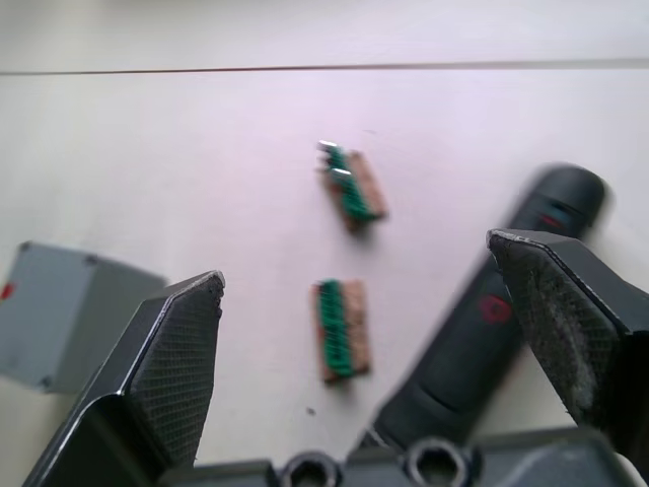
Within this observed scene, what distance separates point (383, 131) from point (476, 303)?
0.373ft

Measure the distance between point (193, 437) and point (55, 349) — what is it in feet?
0.514

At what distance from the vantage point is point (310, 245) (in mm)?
215

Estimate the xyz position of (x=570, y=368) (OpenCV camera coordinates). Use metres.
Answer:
(0.044, 0.023, 0.070)

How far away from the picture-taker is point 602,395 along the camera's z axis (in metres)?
0.063

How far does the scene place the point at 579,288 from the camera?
0.219 feet

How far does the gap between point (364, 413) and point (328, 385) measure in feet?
0.069

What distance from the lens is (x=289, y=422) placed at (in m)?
0.187

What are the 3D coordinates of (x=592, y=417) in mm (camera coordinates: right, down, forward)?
(44, 29, 65)

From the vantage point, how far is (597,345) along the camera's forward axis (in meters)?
0.062

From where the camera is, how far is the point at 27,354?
193mm

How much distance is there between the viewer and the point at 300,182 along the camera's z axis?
0.230 m

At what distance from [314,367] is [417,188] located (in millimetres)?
104

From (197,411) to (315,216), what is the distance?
0.151m

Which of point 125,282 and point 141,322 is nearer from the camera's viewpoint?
point 141,322

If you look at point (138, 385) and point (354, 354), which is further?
point (354, 354)

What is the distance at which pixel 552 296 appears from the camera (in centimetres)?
7.4

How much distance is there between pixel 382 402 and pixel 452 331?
5.0 centimetres

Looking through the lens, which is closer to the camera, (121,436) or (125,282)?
(121,436)

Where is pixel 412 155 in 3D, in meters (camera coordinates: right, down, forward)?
(0.047, -0.046, 0.214)

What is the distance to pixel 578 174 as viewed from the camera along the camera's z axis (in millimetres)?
163
